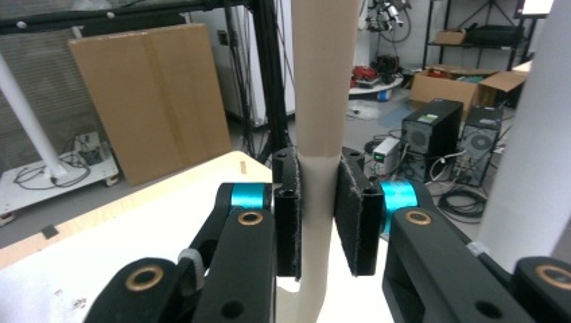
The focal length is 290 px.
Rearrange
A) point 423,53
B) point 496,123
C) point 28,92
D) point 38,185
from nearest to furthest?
1. point 496,123
2. point 38,185
3. point 28,92
4. point 423,53

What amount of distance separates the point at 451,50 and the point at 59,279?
333.0 cm

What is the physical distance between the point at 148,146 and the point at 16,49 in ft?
3.372

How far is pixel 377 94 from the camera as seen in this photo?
2.823m

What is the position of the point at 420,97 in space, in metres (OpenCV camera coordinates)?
(1.134, -0.531, 2.444)

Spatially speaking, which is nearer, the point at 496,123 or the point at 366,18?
the point at 496,123

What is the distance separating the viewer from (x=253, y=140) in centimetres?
217.1

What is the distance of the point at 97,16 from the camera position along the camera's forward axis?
1004 millimetres

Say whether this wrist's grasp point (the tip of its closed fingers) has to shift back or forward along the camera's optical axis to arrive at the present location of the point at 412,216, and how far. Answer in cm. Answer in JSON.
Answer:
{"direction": "back", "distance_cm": 4.1}

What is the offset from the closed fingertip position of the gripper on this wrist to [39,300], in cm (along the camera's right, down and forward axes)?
(-36.5, 19.7, 31.0)

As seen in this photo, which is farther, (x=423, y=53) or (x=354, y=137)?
(x=423, y=53)

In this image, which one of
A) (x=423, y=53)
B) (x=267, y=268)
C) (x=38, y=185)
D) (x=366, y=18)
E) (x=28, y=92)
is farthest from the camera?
(x=423, y=53)

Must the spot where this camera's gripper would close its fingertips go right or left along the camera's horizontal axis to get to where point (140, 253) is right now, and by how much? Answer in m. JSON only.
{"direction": "left", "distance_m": 0.249}

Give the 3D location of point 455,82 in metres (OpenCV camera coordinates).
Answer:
(1.261, -0.579, 2.152)

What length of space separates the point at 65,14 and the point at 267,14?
0.747 metres

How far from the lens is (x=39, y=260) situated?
493 mm

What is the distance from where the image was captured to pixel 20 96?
63.25 inches

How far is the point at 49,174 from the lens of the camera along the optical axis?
187.5 cm

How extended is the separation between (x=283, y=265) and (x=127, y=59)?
1860 mm

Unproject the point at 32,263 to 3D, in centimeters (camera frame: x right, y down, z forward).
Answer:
(-42.6, 17.3, 49.0)

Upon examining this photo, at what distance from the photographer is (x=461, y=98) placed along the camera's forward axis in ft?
7.025

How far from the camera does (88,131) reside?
221.3 cm

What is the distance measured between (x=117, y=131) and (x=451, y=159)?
6.180 ft

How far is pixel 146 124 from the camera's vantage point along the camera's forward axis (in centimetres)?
179.0

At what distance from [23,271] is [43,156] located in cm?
166.4

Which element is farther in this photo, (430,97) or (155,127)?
(430,97)

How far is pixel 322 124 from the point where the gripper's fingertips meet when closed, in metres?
0.032
